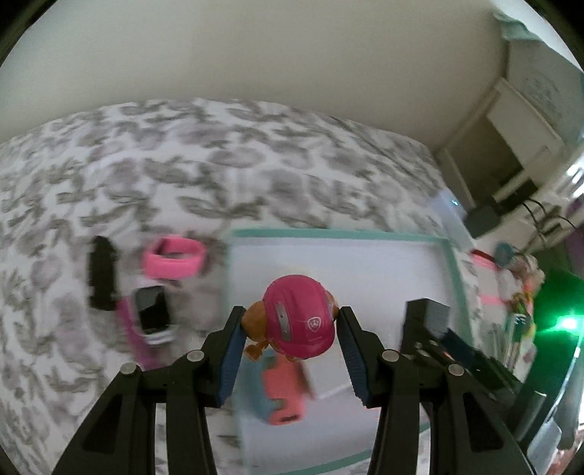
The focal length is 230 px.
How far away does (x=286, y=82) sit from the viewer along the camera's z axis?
367mm

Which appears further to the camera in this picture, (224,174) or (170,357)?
(224,174)

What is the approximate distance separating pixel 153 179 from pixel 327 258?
0.23 metres

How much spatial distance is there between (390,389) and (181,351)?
0.18 meters

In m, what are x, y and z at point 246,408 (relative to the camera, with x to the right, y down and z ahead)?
(-0.041, 0.151, 0.163)

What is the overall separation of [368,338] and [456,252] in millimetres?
341

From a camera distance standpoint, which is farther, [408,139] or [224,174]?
[408,139]

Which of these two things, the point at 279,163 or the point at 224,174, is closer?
the point at 224,174

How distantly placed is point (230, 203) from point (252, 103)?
0.729 feet

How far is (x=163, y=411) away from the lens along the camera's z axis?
141 mm

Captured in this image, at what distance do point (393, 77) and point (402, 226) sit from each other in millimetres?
312

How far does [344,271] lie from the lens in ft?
0.81

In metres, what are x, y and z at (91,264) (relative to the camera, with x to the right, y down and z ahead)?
(-0.188, 0.021, 0.155)

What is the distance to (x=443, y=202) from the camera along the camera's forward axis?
329 mm

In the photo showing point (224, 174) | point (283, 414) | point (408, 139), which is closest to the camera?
point (283, 414)

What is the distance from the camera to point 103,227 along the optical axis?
0.660 feet

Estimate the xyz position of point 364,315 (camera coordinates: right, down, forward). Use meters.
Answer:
(0.077, 0.082, 0.229)

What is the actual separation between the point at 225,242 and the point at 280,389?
151mm

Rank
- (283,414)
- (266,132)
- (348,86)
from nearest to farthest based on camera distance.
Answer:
(283,414), (266,132), (348,86)

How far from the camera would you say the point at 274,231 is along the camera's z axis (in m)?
0.22

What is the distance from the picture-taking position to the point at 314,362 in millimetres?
171

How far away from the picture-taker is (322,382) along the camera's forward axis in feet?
0.54

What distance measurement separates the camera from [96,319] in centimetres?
15.9
